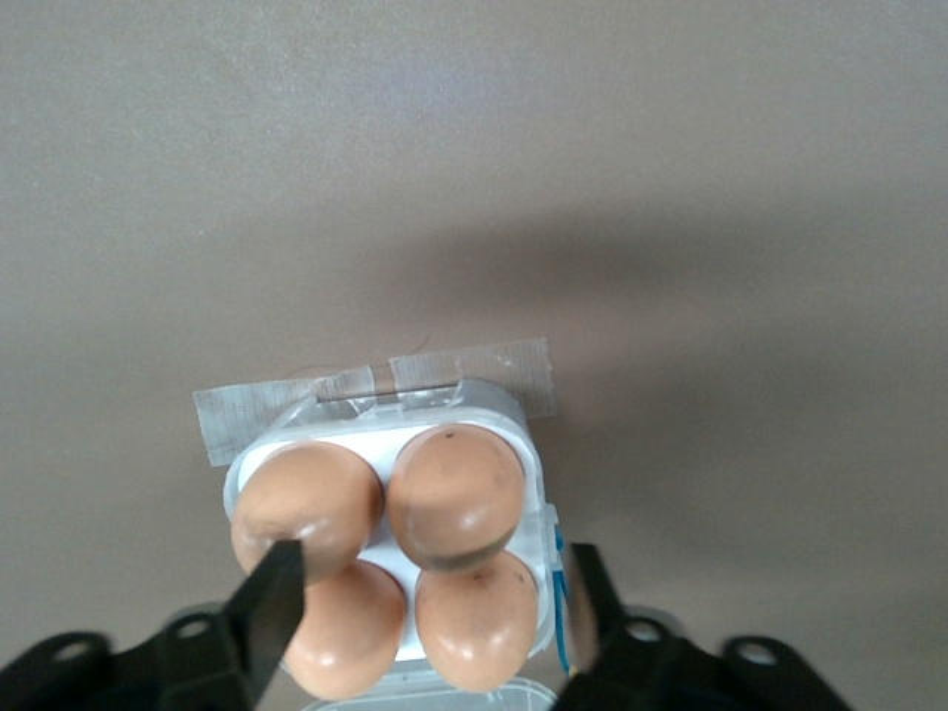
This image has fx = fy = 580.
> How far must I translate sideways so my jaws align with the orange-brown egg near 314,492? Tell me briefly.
My estimate is 37 mm left.
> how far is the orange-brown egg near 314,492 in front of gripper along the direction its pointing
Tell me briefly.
Roughly 7 mm ahead of the tips.
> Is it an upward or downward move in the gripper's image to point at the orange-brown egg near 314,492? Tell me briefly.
Nudge it up.
